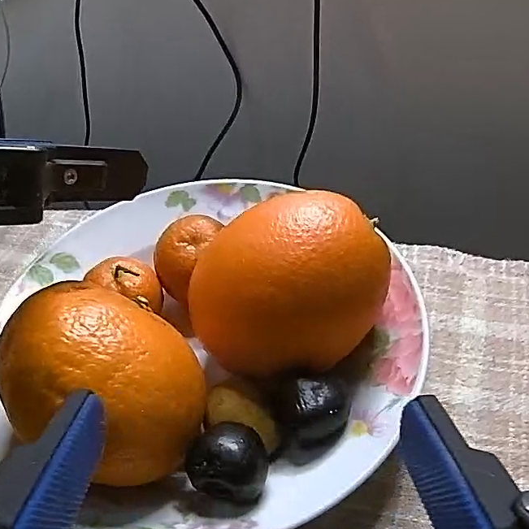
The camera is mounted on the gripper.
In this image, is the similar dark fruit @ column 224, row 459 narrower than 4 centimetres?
yes
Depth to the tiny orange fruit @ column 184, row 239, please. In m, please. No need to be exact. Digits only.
0.21
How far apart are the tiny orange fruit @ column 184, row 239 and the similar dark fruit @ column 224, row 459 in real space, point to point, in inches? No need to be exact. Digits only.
4
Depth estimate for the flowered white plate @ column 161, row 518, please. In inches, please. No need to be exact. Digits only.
5
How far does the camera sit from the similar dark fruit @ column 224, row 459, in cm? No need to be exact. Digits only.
14
